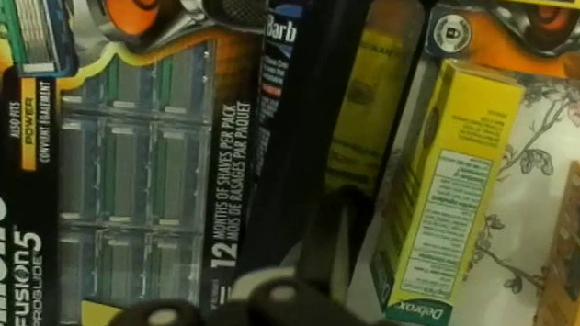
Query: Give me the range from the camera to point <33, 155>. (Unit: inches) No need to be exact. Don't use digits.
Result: eleven inches
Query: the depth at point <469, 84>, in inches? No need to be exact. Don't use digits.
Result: nine inches
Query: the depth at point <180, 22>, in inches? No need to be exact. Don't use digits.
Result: ten inches
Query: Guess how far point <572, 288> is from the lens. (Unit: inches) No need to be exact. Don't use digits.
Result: eleven inches
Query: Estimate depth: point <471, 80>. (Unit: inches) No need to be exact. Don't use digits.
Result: nine inches
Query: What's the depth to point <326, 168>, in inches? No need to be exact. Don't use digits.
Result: ten inches
